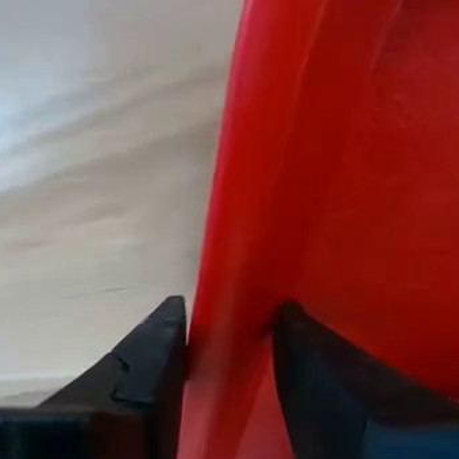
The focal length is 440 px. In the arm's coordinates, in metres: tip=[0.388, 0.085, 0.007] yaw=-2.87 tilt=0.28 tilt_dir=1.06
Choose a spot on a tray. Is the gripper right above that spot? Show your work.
Tray: at (226, 351)
Spot straight below the gripper: (235, 322)
Gap right in the image ≈ -0.001 m
Gap up in the image ≈ -0.002 m
Image right, in the arm's axes = (cos(yaw), sin(yaw)) = (cos(-2.87), sin(-2.87)) = (-0.963, -0.268)
Image up, in the arm's axes = (-sin(yaw), cos(yaw)) = (0.268, -0.963)
Move = gap right × image right + gap up × image up = -0.001 × (-0.963, -0.268) + (-0.002) × (0.268, -0.963) = (0.000, 0.002) m
Goal = tip + move = (0.388, 0.085) + (0.000, 0.002) = (0.388, 0.087) m
Length of the move = √(0.000² + 0.002²) = 0.002 m
Lined up (within 0.02 m)? 0.002 < 0.02, so yes
